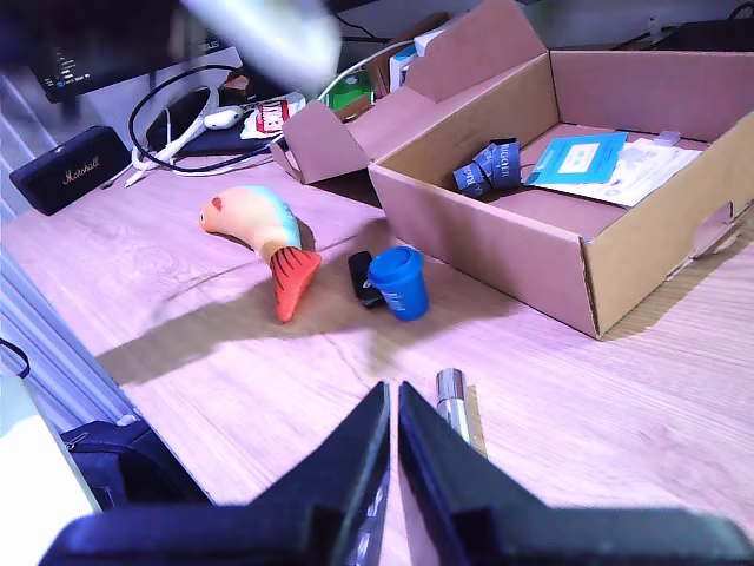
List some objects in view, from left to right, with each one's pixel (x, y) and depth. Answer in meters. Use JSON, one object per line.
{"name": "black Marshall speaker", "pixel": [81, 164], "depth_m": 0.838}
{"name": "black plastic object", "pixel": [183, 112], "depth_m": 0.925}
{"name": "white computer mouse", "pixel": [225, 117], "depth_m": 0.821}
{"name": "fish plush toy", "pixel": [255, 216], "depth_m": 0.472}
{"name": "red and white packet", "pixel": [266, 118], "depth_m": 0.797}
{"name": "black plastic object", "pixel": [358, 263], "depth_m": 0.416}
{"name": "blue cup", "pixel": [396, 272], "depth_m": 0.338}
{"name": "silver metal cylinder", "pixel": [450, 382], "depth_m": 0.288}
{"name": "dark blue roll", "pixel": [497, 166], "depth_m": 0.423}
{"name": "cardboard box", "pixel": [583, 264], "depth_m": 0.264}
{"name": "blue packet", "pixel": [583, 158], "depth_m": 0.435}
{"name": "black plastic object", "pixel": [733, 34], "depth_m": 0.504}

